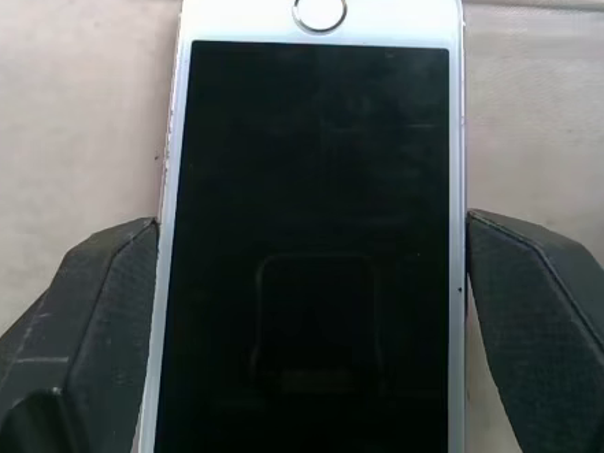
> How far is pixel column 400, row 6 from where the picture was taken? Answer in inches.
4.1 in
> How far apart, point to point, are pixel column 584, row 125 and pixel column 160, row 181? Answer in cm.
8.6 cm
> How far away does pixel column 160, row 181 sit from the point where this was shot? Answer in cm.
10.6 cm
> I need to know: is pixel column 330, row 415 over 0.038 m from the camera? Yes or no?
Yes
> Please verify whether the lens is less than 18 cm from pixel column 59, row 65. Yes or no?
Yes
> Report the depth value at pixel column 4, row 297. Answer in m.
0.100 m
